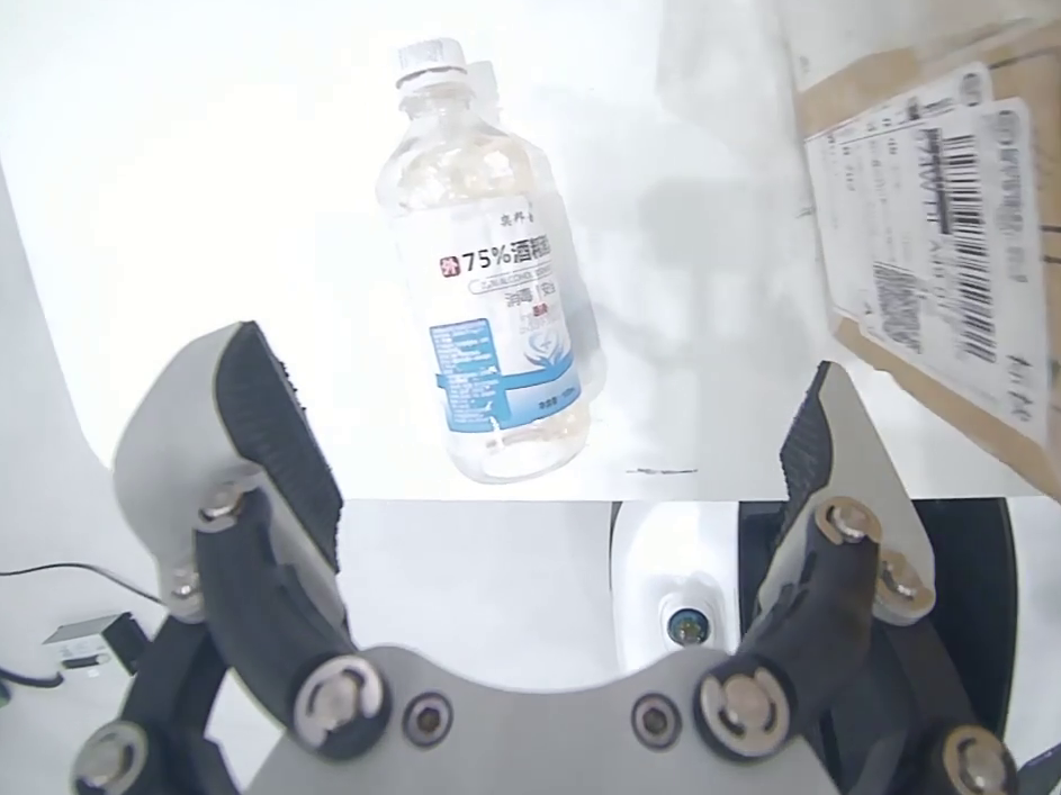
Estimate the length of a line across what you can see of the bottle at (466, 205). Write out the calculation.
Actual size ≈ 17.7 cm
Edges: (433, 41), (522, 478)
Size in pixels = √((522 − 433)² + (478 − 41)²) = 446 px
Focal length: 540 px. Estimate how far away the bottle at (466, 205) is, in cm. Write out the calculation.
Depth = focal length × actual size / size in pixels = 540 × 17.7 / 446 = 21.4 cm
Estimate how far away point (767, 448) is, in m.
0.28
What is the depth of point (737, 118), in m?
0.24
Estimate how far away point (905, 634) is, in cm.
7.6
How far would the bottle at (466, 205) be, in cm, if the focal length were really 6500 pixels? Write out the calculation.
Depth = focal length × actual size / size in pixels = 6500 × 17.7 / 446 = 258.0 cm
